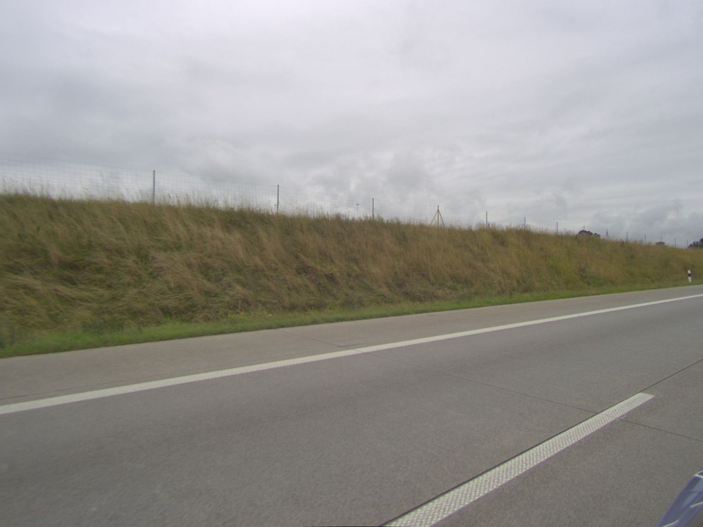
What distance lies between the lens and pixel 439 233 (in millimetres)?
24145

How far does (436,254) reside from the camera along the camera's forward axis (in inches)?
847

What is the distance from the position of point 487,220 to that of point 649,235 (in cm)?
3002

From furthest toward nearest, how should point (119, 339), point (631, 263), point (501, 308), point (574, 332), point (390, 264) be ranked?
point (631, 263) → point (390, 264) → point (501, 308) → point (574, 332) → point (119, 339)

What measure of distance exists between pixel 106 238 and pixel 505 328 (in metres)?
11.4

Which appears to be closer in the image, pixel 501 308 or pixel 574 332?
pixel 574 332

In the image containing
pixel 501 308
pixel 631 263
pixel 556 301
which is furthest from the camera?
pixel 631 263

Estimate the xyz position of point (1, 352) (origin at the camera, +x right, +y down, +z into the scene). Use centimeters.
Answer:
(-535, 131, 677)

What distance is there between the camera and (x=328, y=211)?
810 inches

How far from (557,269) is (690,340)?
790 inches

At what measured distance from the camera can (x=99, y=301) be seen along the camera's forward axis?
11.2 meters

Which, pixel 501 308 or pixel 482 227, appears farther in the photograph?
pixel 482 227

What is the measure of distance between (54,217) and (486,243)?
2068 cm

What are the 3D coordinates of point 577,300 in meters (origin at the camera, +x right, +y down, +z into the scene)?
(8.48, 1.32, 16.25)

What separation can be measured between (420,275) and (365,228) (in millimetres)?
3524

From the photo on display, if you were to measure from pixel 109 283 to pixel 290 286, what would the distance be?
17.7 feet

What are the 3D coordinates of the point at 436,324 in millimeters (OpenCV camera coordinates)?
(1981, 1356, 10085)

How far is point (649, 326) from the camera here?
386 inches

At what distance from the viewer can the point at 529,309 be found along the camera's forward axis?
43.0ft

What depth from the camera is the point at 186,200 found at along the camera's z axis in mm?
16432

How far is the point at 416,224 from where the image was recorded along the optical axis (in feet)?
78.3

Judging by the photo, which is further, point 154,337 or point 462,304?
point 462,304

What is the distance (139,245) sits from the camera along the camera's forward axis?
529 inches
